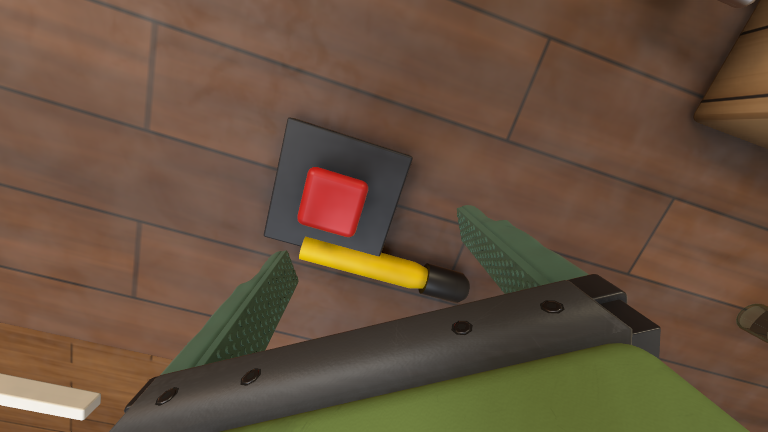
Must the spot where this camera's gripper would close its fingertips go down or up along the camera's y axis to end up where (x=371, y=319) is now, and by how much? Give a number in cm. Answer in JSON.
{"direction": "down", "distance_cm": 8.4}

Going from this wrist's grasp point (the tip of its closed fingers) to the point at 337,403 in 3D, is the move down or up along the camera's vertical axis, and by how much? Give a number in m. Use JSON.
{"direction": "down", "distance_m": 0.018}

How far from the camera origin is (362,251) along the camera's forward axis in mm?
244

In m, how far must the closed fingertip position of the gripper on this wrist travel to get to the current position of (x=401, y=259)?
0.073

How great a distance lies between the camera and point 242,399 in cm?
6.1

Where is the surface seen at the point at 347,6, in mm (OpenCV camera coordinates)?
(-27, -153, 208)

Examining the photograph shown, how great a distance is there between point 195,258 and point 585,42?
37.4 cm

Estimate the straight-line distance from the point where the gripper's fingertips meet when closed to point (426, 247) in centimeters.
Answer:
9.1

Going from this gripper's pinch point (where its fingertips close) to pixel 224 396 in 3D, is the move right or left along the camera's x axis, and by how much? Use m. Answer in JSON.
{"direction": "left", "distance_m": 0.030}

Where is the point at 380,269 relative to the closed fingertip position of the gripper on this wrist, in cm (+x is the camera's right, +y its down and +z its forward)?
(0.3, 2.6, 5.7)

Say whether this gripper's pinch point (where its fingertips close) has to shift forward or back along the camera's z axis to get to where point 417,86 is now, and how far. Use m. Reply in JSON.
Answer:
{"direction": "forward", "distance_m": 0.039}

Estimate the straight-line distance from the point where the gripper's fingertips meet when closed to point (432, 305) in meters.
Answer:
0.131

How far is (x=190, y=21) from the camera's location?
208 mm

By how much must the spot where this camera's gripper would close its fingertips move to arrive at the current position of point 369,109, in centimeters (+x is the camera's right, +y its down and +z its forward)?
(-0.6, -10.5, 4.3)

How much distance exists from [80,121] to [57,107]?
0.70 inches

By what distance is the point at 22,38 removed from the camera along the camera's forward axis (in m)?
0.208

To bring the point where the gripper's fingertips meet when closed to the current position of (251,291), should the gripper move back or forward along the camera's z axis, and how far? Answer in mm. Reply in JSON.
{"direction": "back", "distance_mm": 48}

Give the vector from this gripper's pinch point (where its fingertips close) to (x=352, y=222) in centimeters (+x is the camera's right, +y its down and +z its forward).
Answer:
(-1.8, -1.4, 2.9)

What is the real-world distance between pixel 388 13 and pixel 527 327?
0.756 ft

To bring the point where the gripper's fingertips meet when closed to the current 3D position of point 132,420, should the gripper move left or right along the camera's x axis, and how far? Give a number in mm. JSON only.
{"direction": "left", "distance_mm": 50}
